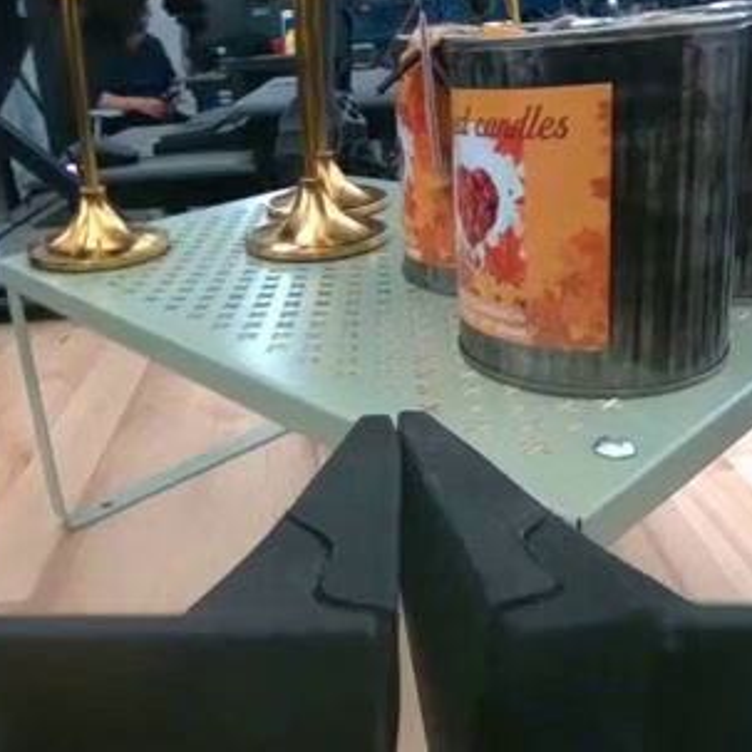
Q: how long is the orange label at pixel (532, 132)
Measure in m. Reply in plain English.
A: The length of the orange label at pixel (532, 132) is about 0.057 meters.
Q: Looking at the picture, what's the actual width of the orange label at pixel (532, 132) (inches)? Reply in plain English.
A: To grasp the orange label at pixel (532, 132), the gripper must open about 1.4 inches.
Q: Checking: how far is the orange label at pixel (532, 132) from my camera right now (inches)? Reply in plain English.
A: From the viewpoint of this photo, the orange label at pixel (532, 132) is 6.7 inches away.
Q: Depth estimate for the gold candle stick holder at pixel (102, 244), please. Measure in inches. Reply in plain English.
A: The depth of the gold candle stick holder at pixel (102, 244) is 14.4 inches.
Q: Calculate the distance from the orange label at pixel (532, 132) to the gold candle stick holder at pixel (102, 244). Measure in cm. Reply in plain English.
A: The distance of the orange label at pixel (532, 132) from the gold candle stick holder at pixel (102, 244) is about 24.4 centimeters.
